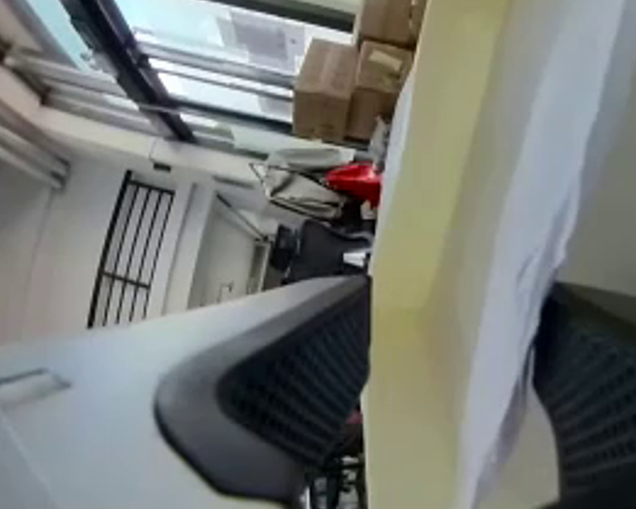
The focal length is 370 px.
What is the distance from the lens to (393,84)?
0.974 m

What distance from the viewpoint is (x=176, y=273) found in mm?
5173

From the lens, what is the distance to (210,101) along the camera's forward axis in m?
3.032

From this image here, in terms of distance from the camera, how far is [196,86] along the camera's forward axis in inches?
110.87

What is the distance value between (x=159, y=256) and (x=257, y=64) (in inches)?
139.68

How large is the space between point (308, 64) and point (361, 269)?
1.985m

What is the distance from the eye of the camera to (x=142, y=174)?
5.161 metres

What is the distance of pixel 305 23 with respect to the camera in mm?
1612

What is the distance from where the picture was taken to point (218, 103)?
3053mm

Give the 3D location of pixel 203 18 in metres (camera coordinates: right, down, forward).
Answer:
(-0.747, -1.261, 1.874)

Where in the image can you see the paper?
[564, 122]

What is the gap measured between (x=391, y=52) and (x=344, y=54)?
0.153 m

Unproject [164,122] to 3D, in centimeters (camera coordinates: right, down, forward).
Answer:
(-162.2, -121.1, 369.9)

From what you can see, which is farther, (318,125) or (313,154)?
(313,154)

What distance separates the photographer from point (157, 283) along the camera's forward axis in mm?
5102

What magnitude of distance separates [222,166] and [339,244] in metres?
1.989
